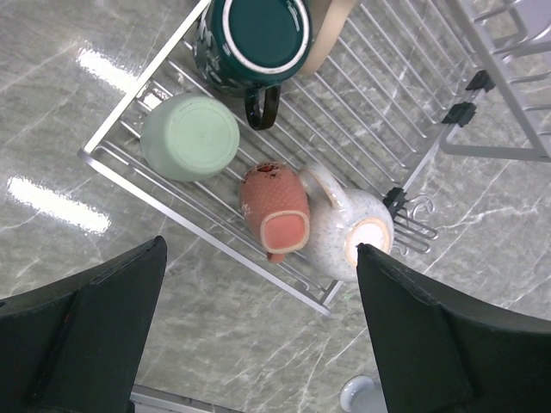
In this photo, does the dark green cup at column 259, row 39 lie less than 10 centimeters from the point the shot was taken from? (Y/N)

N.

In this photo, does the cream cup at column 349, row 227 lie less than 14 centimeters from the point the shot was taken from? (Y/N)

N.

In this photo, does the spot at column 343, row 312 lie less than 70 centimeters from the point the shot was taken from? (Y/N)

Y.

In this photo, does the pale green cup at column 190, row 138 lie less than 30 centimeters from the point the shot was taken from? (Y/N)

Y.

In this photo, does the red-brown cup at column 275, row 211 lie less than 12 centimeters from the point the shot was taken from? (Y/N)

N.

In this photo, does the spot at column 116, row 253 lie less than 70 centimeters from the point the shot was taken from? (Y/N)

Y.

